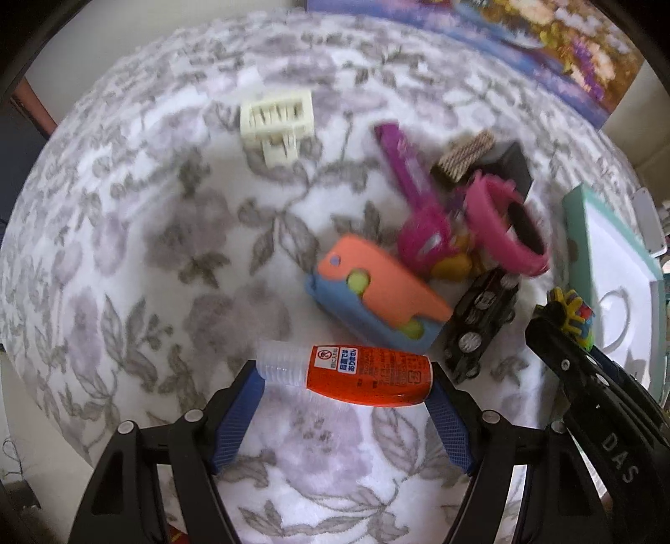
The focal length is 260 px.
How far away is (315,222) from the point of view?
15.2cm

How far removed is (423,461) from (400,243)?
0.431 feet

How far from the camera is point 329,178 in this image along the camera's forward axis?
15.9cm

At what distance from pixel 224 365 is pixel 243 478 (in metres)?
0.074

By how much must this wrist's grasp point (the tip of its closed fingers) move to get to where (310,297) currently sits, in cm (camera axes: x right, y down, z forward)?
(-1.6, -3.3, 1.3)

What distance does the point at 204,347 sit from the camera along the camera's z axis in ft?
0.443

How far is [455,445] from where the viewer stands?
67mm

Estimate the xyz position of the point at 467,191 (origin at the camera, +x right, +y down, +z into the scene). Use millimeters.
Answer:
(74, -59, 127)

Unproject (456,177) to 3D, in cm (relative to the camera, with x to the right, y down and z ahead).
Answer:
(7.9, -7.9, 14.8)

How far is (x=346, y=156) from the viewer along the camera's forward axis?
16.2 cm

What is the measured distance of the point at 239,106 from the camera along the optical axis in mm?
170

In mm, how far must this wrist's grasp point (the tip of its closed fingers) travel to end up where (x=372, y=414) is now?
38

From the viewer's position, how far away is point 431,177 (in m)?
0.162

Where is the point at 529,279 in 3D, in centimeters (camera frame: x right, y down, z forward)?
(14.1, -1.2, 15.3)

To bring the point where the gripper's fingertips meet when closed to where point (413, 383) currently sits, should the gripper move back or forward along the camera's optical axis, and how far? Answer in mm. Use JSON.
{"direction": "back", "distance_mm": 35}

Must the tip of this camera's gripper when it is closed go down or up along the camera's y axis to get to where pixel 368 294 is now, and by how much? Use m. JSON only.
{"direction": "up", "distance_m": 0.035}

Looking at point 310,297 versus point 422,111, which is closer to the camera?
point 310,297

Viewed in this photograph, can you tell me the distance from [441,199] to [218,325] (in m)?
0.166

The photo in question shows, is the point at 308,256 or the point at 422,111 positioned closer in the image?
the point at 308,256

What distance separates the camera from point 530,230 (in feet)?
0.391

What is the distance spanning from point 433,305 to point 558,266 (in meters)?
0.145

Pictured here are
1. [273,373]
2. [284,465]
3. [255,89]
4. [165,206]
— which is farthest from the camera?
[255,89]

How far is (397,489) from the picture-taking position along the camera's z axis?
123mm

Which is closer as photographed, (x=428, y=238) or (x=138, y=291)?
(x=428, y=238)

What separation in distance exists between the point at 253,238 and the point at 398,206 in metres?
0.095

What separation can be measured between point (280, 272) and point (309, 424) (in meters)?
0.088

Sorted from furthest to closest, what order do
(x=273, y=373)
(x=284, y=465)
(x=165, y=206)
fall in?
1. (x=165, y=206)
2. (x=284, y=465)
3. (x=273, y=373)
